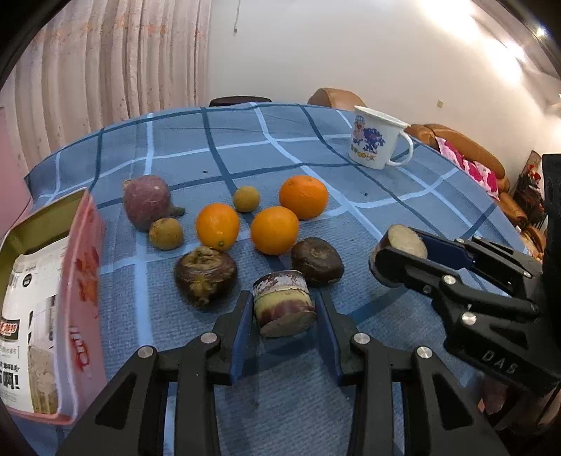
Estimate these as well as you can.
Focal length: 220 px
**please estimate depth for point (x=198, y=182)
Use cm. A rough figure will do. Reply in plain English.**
I'd estimate 24 cm.

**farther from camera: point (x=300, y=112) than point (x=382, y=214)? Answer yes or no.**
yes

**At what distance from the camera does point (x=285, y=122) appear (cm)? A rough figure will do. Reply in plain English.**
37 cm, roughly.

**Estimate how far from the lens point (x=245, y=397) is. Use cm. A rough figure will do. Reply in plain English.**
Close to 9 cm.

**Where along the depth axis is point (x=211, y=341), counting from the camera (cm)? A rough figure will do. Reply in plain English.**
Looks like 7 cm.

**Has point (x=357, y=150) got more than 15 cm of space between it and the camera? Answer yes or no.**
yes

